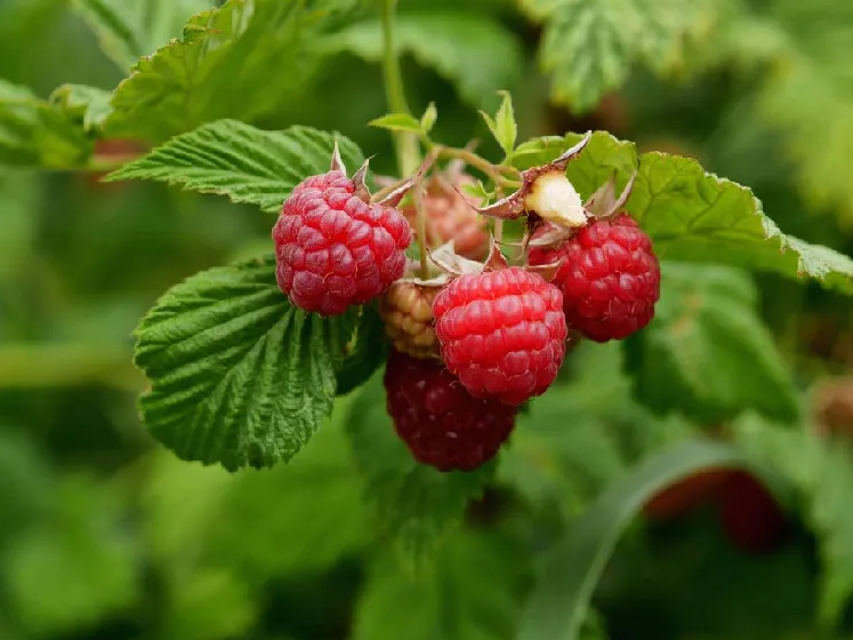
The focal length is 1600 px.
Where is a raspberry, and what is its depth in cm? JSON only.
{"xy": [337, 246], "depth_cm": 21.5}
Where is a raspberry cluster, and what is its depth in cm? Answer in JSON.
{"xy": [464, 295], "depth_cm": 22.1}
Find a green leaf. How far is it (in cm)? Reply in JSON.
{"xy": [242, 161], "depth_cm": 23.3}
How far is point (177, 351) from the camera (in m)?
0.230
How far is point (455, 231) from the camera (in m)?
0.245
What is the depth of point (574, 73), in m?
0.284
